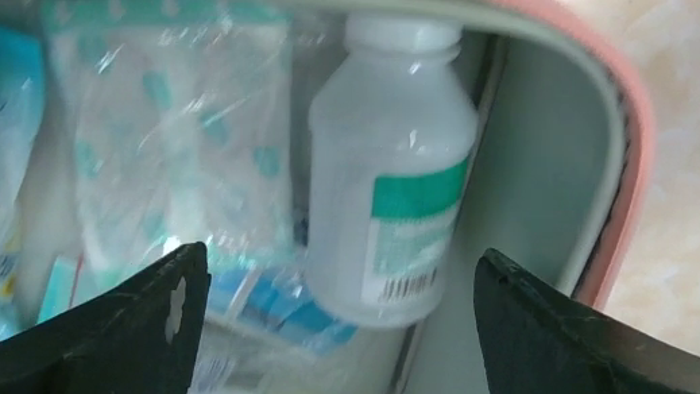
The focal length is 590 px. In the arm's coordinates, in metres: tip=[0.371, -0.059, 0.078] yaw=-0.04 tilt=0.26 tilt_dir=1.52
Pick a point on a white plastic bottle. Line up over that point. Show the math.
White plastic bottle: pixel (391, 108)
Where the gripper would land: (336, 224)
Gap right in the picture ≈ 0.014 m
Gap up in the picture ≈ 0.034 m
Picture right, in the arm's axes = (cos(yaw), sin(yaw)) = (cos(-0.04), sin(-0.04)) = (0.999, -0.040)
Picture up, in the arm's axes = (-sin(yaw), cos(yaw)) = (0.040, 0.999)
Move = gap right × picture right + gap up × picture up = 0.014 × (0.999, -0.040) + 0.034 × (0.040, 0.999) = (0.015, 0.033) m
New position = tip + move = (0.371, -0.059) + (0.015, 0.033) = (0.386, -0.026) m
Distance to move = √(0.015² + 0.033²) = 0.036 m
Lined up to begin with (within 0.02 m)? 0.036 ≥ 0.02, so no
